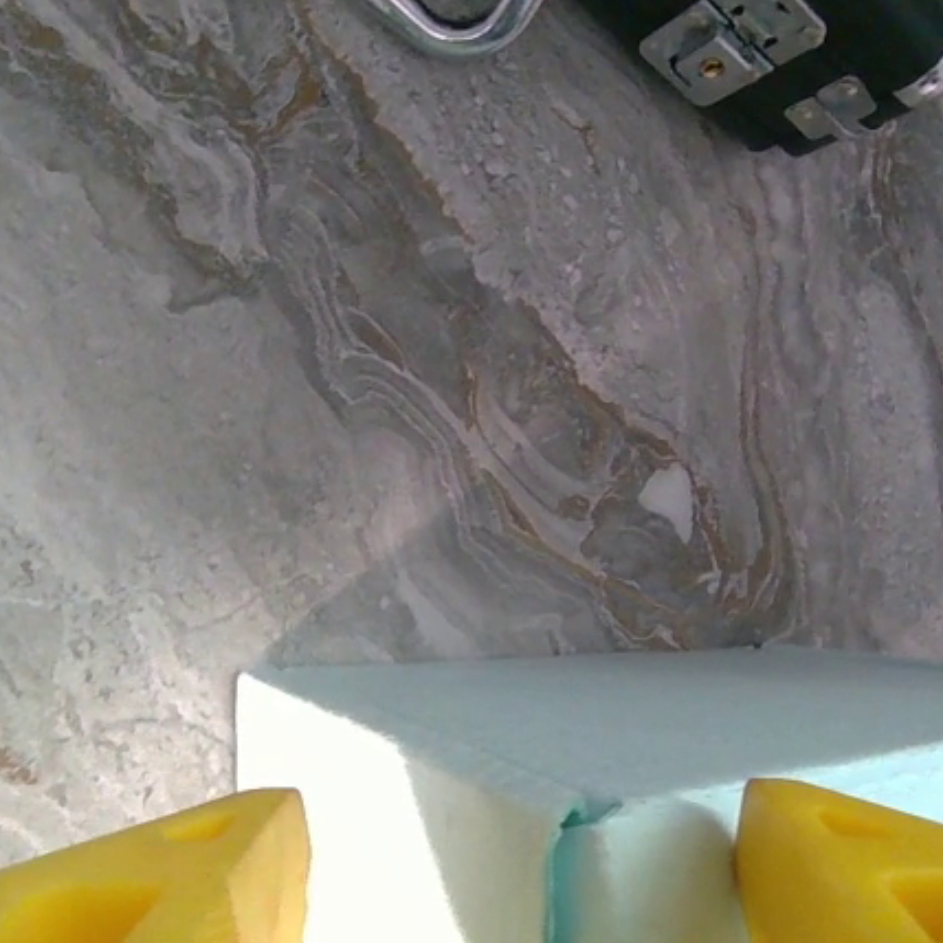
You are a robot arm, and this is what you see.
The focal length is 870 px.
the black case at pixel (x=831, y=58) side relative to gripper (left/right): right
hand-cam up/down offset from the gripper axis to the black case: up 8.1 cm
the black case ahead of fingertips along the tool axis: 16.7 cm
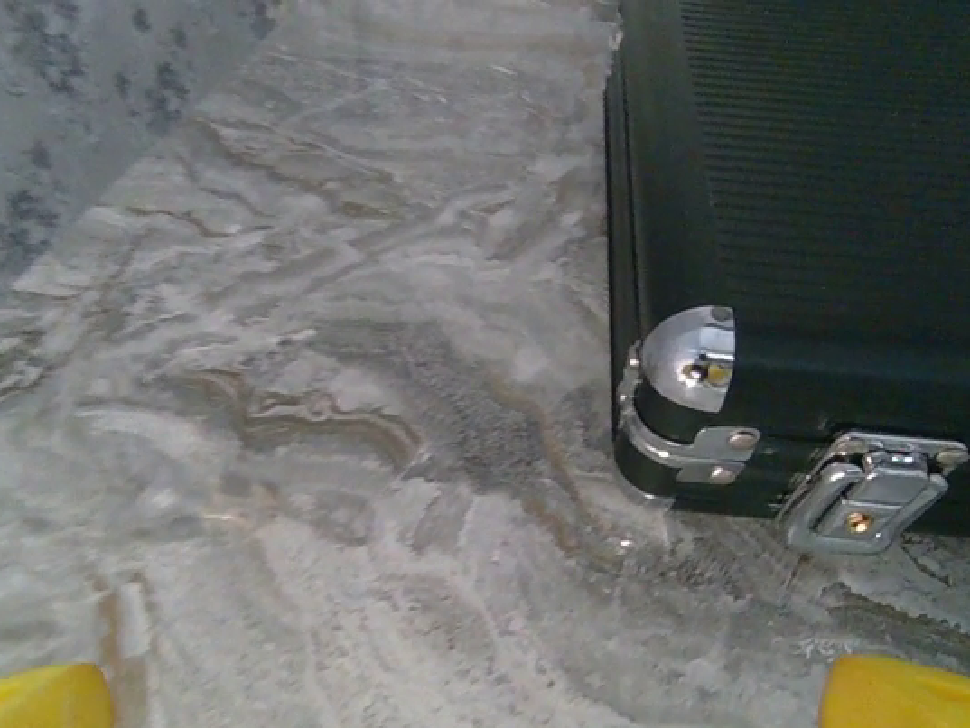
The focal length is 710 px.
the black case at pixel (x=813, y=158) side relative to gripper (left/right): right
hand-cam up/down offset from the gripper axis to the black case: up 5.8 cm
the black case ahead of fingertips along the tool axis: 12.0 cm
